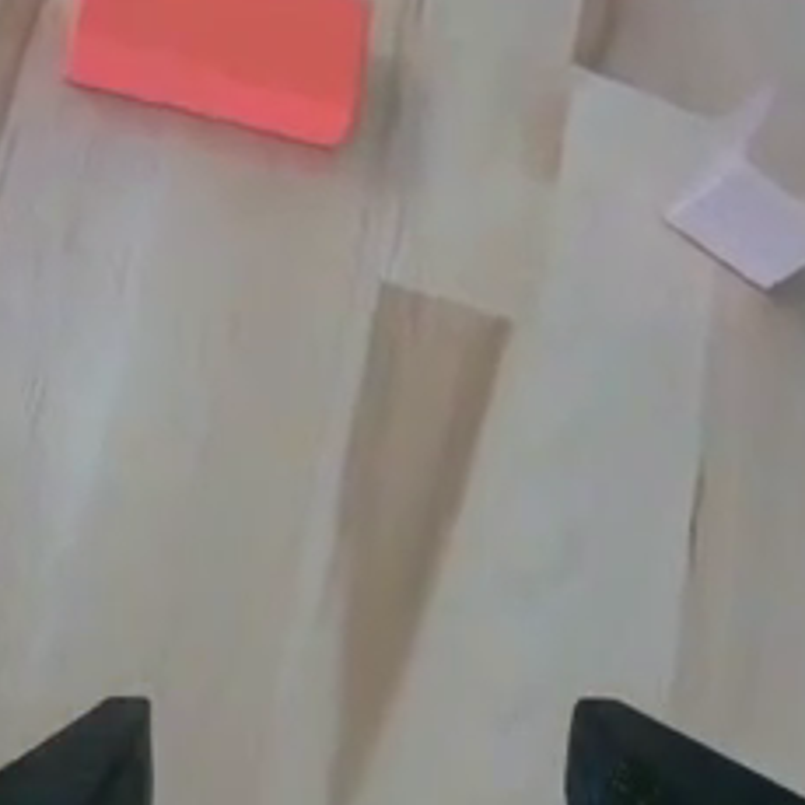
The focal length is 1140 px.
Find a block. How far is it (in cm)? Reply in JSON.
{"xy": [225, 40], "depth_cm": 23.3}
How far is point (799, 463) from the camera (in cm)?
26.8
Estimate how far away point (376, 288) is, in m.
0.248
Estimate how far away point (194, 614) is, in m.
0.224
